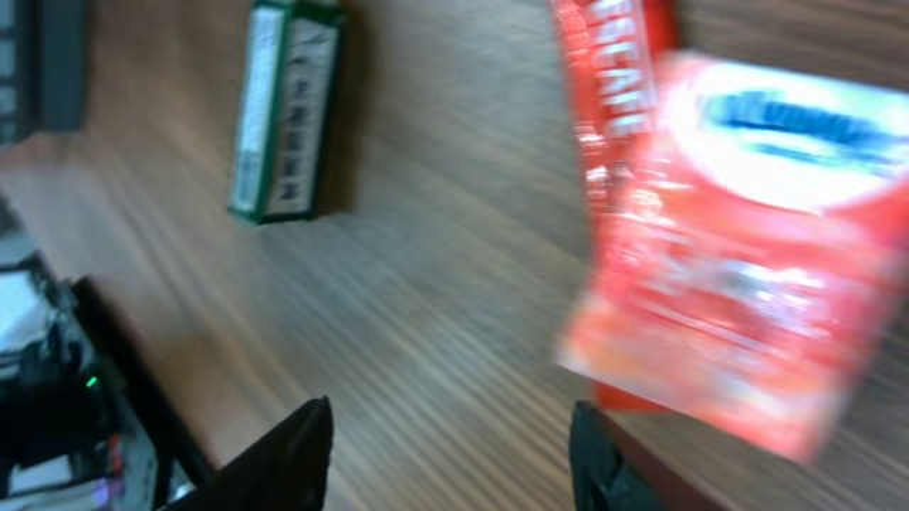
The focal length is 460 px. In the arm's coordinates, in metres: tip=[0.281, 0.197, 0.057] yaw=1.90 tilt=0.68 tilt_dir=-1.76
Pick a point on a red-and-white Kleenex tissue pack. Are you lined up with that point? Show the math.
Red-and-white Kleenex tissue pack: at (743, 293)
Where the gripper would land, going straight down: (572, 340)
Error right in the picture ≈ 0.049 m
Error up in the picture ≈ 0.028 m
Picture right, in the arm's axes = (cos(yaw), sin(yaw)) = (cos(1.90), sin(1.90)) = (-0.323, 0.946)
Picture up, in the arm's axes = (-sin(yaw), cos(yaw)) = (-0.946, -0.323)
Move = error right × picture right + error up × picture up = 0.049 × (-0.323, 0.946) + 0.028 × (-0.946, -0.323) = (-0.042, 0.037) m
Goal = tip + move = (0.281, 0.197) + (-0.042, 0.037) = (0.239, 0.234) m
Distance to move = √((-0.042)² + 0.037²) = 0.056 m
Lined up (within 0.02 m)? 0.056 ≥ 0.02, so no
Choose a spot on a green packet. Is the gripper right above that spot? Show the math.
Green packet: at (294, 26)
Where the gripper would land, going straight down: (572, 340)
Error right in the picture ≈ -0.107 m
Error up in the picture ≈ 0.114 m
Picture right, in the arm's axes = (cos(yaw), sin(yaw)) = (cos(1.90), sin(1.90)) = (-0.323, 0.946)
Picture up, in the arm's axes = (-sin(yaw), cos(yaw)) = (-0.946, -0.323)
Move = error right × picture right + error up × picture up = -0.107 × (-0.323, 0.946) + 0.114 × (-0.946, -0.323) = (-0.073, -0.138) m
Goal = tip + move = (0.281, 0.197) + (-0.073, -0.138) = (0.208, 0.059) m
Distance to move = √((-0.073)² + (-0.138)²) = 0.156 m
Lined up (within 0.02 m)? 0.156 ≥ 0.02, so no
